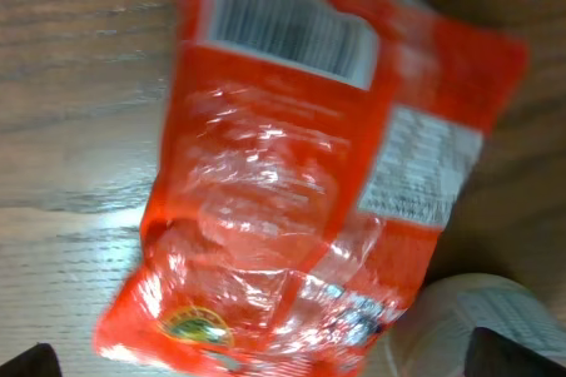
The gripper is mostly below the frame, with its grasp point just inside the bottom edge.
Is the orange packet located at (341, 94) less than 4 centimetres away from the gripper tips or not? Reply YES or NO.
=> NO
